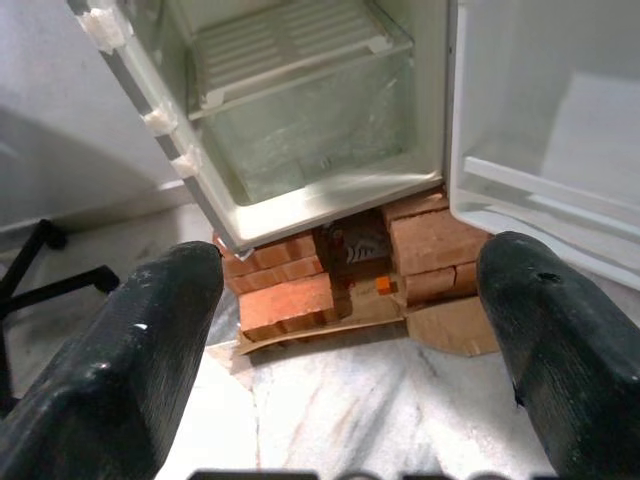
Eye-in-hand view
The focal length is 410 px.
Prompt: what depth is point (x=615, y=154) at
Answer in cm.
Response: Approx. 49.7 cm.

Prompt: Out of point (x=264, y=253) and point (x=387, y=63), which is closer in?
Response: Point (x=387, y=63).

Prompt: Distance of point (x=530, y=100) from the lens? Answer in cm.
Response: Approx. 53.3 cm.

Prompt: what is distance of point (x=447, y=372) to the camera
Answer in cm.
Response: Approx. 78.9 cm.

